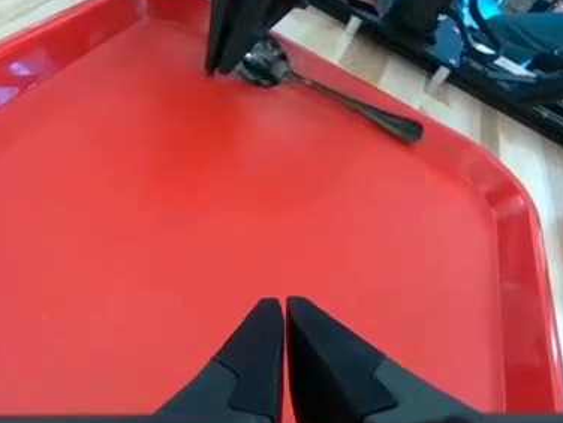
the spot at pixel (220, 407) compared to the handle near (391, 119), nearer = the spot at pixel (220, 407)
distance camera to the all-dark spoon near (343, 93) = 398 millimeters
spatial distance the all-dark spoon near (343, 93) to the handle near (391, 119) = 43 millimeters
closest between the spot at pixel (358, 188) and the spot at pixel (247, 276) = the spot at pixel (247, 276)
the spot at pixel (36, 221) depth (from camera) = 224 millimeters
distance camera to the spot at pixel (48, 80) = 292 millimeters
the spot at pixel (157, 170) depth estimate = 279 millimeters
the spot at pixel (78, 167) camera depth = 257 millimeters
